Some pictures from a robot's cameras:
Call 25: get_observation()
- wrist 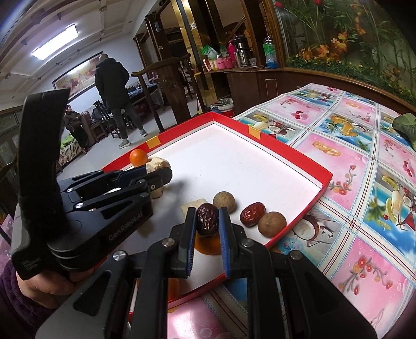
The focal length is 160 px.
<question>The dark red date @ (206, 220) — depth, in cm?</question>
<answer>11 cm.</answer>
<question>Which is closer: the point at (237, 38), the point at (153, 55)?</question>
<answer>The point at (237, 38).</answer>
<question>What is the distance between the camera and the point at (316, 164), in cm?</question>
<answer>15 cm.</answer>
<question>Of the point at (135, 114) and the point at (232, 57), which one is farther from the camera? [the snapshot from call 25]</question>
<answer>The point at (135, 114).</answer>
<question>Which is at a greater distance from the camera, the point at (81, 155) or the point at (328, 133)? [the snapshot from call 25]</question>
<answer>The point at (81, 155).</answer>
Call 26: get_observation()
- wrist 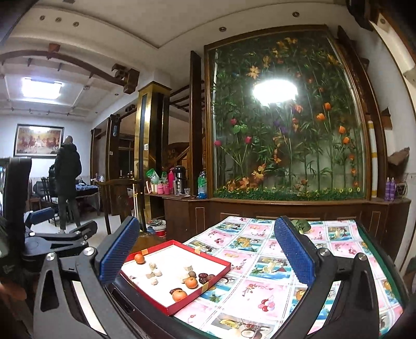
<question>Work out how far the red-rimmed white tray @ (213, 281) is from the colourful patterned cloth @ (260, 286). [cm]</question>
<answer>12 cm.</answer>
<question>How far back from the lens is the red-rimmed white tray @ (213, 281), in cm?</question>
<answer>35 cm.</answer>
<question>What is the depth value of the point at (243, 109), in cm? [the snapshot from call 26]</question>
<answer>165 cm.</answer>
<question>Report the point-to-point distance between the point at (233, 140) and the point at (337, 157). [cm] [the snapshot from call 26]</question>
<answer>115 cm.</answer>
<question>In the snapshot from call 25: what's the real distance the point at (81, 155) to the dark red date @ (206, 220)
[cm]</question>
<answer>423 cm.</answer>
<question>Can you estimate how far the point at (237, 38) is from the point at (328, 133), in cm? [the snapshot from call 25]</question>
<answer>172 cm.</answer>
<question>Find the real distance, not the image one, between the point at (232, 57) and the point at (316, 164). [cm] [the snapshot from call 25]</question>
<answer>186 cm.</answer>
